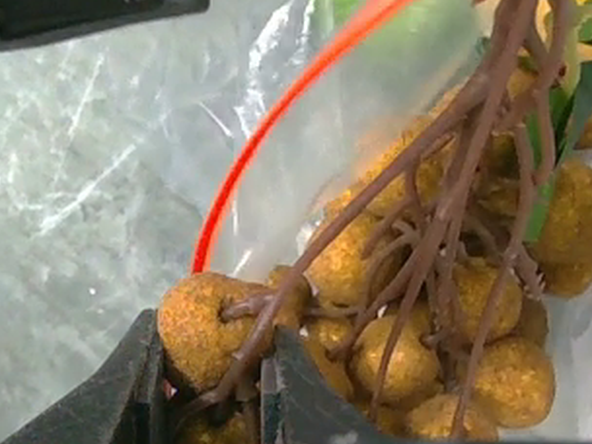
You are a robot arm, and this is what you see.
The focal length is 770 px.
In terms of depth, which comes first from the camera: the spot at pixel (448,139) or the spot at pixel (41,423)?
The spot at pixel (41,423) is closest.
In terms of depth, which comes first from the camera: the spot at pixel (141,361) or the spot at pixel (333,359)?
The spot at pixel (141,361) is closest.
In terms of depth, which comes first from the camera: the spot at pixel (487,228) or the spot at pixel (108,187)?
The spot at pixel (487,228) is closest.
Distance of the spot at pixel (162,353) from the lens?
It's 13.0 centimeters away.
